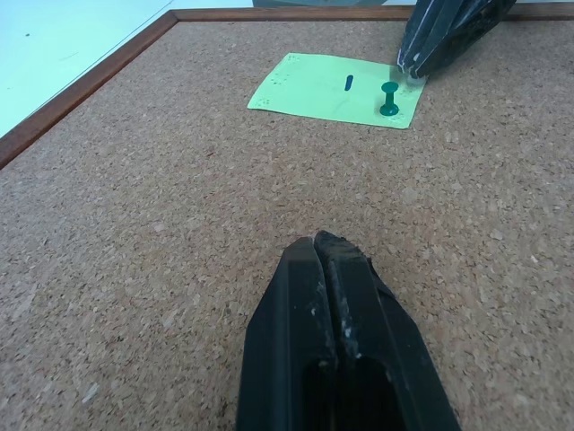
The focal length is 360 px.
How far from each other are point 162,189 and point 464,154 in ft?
0.38

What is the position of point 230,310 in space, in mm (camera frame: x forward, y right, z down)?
(100, -16, 26)

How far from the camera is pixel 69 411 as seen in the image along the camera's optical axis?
8.8 cm

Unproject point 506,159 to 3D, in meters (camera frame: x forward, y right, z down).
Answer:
(0.125, 0.079, -0.021)

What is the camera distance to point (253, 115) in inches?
6.37

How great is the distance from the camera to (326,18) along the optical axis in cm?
22.1

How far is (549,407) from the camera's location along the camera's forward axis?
76 mm

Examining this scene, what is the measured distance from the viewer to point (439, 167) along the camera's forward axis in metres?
0.13

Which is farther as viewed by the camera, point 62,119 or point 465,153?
point 62,119

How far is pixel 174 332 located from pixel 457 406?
0.07 m

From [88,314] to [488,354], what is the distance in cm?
11.1

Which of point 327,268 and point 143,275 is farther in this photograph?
point 143,275

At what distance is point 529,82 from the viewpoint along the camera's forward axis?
0.500 ft

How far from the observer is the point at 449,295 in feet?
0.31

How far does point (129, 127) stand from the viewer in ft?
0.55

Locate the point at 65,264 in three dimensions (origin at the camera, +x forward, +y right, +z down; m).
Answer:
(0.118, -0.075, 0.016)

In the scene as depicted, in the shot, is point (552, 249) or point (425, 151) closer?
point (552, 249)

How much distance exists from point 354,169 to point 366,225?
2.7 centimetres

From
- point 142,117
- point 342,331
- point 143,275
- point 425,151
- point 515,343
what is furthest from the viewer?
point 142,117

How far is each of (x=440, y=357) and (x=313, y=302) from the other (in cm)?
4.3

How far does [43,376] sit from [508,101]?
0.19 metres

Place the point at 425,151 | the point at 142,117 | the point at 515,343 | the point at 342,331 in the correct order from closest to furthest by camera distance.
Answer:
1. the point at 342,331
2. the point at 515,343
3. the point at 425,151
4. the point at 142,117

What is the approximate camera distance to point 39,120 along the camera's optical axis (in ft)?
0.60
